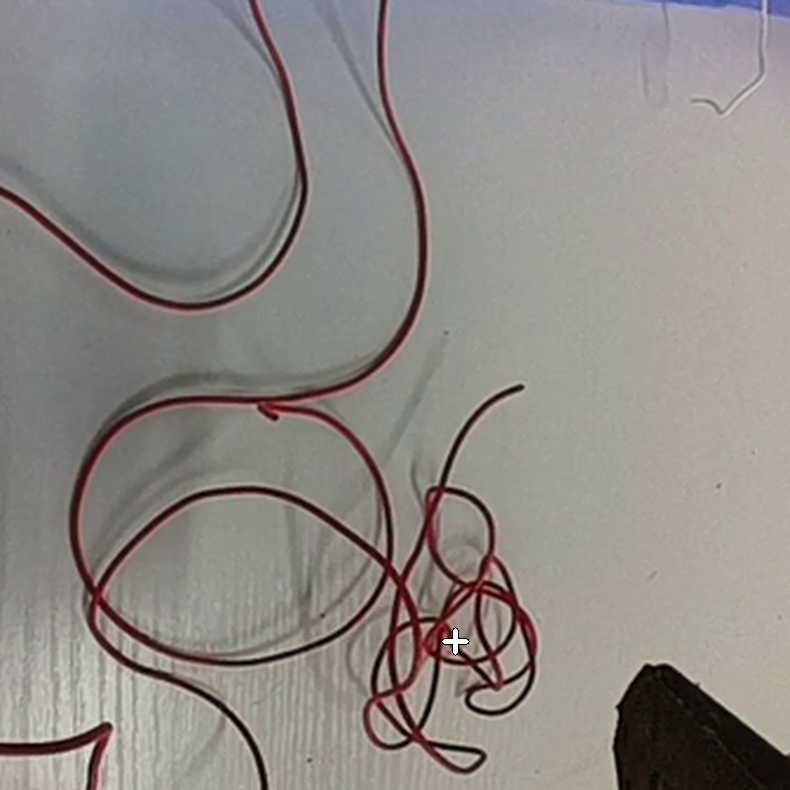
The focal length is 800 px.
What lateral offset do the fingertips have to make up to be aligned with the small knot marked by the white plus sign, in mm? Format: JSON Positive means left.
{"left_mm": -55}
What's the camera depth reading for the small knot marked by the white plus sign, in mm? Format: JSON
{"value_mm": 232}
